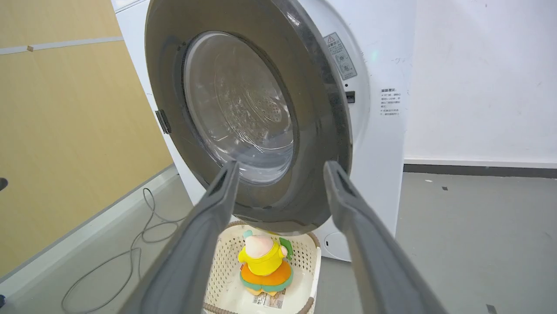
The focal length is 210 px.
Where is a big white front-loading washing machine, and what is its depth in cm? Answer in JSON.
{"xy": [329, 63], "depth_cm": 22.4}
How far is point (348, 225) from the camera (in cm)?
8.2
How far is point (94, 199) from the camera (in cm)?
93.4
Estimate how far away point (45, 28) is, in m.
0.736
